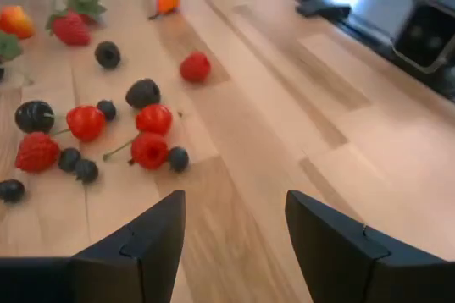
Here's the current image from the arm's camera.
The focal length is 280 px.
Euclidean distance, fingertips → the tiny dark berry near x=86, y=169?
a: 7 cm
b: 4 cm
c: 11 cm
c: 11 cm
Euclidean distance, fingertips → the small dark round berry near x=8, y=190?
a: 22 cm
b: 14 cm
b: 14 cm
